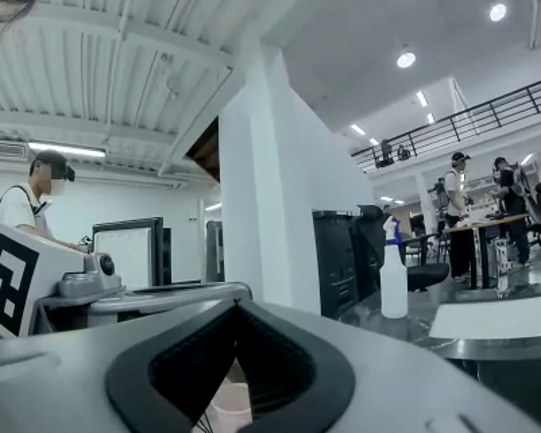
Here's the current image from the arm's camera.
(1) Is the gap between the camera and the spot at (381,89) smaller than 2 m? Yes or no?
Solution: no
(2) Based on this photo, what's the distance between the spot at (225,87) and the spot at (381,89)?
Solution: 5.62 m
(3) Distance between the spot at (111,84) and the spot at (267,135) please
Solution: 1.78 m
